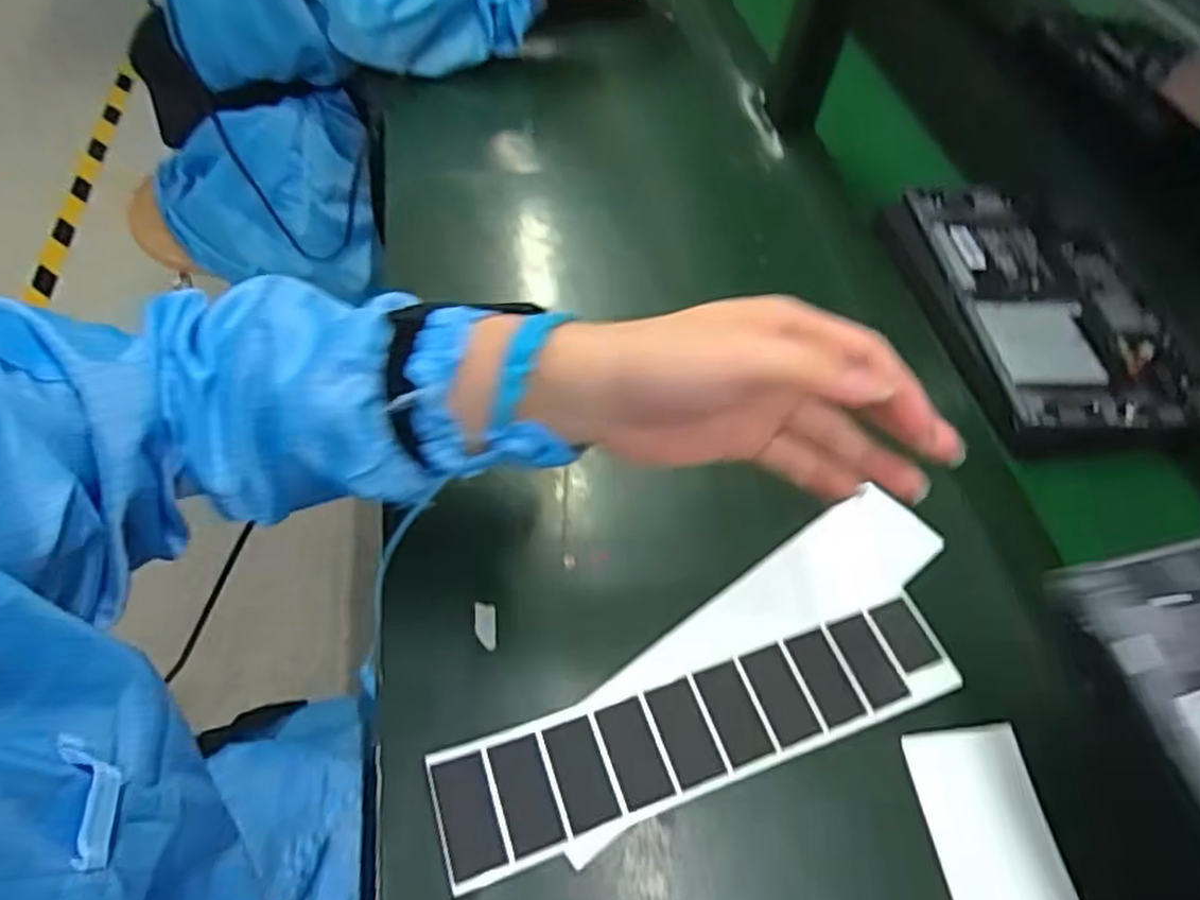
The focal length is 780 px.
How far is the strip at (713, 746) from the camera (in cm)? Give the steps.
Opposite edges: (438, 830), (938, 642)
Real size ≈ 26.5 cm
Apparent size = √((938 - 438)² + (830 - 642)²) = 534 px
Distance from the camera = focal length × real size / apparent size = 780 × 26.5 / 534 = 38.7 cm
